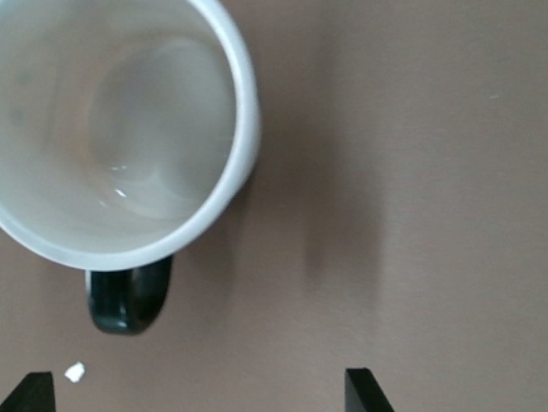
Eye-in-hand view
1. Do you agree or disagree: the gripper isn't to the right of the white mug in the wrist camera image.
disagree
2. Compared with the right side of the image, does the left side show more or less of the white mug?
more
